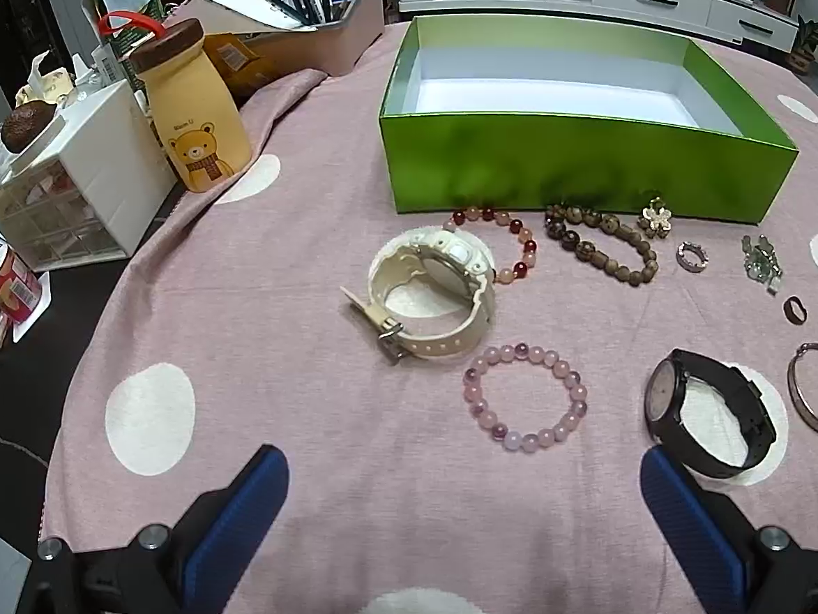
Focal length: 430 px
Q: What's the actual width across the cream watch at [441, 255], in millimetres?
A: 64
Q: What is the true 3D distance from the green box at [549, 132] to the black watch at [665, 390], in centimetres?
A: 15.1
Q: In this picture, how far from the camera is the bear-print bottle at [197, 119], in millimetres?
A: 257
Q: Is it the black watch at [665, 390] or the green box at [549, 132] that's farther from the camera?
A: green box
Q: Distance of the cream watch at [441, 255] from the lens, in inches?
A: 8.1
